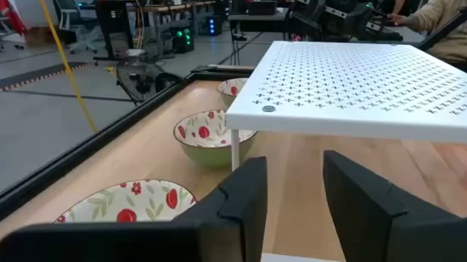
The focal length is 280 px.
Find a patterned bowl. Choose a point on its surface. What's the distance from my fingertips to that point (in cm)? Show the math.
Where the fingertips would meet: pixel (292, 160), depth: about 11.0 cm
Patterned bowl: pixel (149, 199), depth: about 28.0 cm
Forward = object depth - fingertip depth = 28.0 - 11.0 = 17.0 cm
Right of the fingertips: about -13.1 cm
Down from the fingertips: about 7.0 cm
Distance = sqrt(forward^2 + right^2 + down^2) = sqrt(17.0^2 + (-13.1)^2 + 7.0^2) = 22.6 cm
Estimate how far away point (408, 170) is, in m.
0.395
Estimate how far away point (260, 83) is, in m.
0.265
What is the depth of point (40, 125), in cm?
241.7
